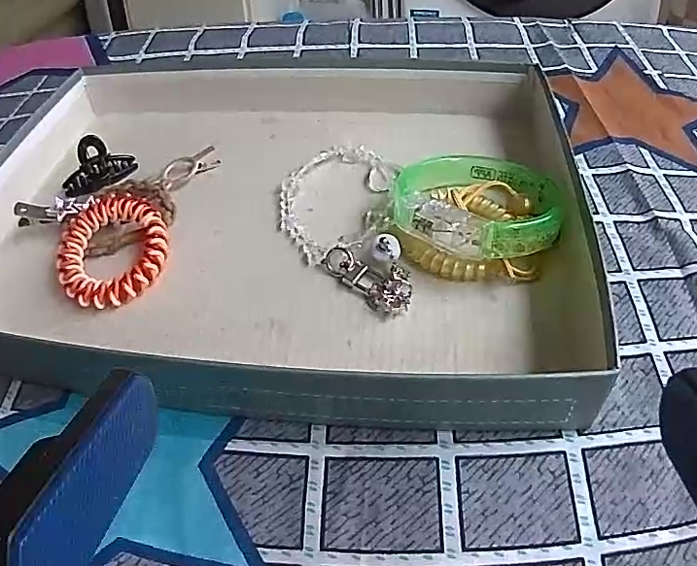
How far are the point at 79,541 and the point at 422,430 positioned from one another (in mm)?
137

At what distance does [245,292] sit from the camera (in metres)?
0.246

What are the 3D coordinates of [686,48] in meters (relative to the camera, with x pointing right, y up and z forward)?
(0.267, 0.181, 0.391)

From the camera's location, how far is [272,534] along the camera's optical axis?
0.178m

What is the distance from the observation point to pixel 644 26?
1.345 ft

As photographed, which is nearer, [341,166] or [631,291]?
[631,291]

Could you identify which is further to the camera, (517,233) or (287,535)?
(517,233)

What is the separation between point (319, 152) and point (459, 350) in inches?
5.65

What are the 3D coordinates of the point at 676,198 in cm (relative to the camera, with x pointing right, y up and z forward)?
(16.7, 4.0, 27.2)

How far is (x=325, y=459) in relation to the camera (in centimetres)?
19.5

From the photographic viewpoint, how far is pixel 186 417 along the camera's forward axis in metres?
0.209

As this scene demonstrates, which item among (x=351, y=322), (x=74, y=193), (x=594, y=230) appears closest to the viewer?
(x=594, y=230)

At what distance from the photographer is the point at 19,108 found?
39.3cm

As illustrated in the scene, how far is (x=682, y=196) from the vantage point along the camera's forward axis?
0.273 metres

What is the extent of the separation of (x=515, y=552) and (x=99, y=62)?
44.6 cm

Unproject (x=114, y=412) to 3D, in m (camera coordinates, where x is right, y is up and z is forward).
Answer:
(-0.041, -0.023, 0.098)

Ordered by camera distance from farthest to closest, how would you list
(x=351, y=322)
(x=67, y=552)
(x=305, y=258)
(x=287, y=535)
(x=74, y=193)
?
(x=74, y=193), (x=305, y=258), (x=351, y=322), (x=287, y=535), (x=67, y=552)

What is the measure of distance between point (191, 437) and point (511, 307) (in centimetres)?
13.2

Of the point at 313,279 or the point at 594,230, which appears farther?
the point at 313,279

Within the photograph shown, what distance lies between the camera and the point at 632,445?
7.31 inches

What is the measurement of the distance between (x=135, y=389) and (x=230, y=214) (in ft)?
0.600

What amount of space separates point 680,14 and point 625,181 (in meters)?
1.201

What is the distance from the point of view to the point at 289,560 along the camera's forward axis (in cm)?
17.1
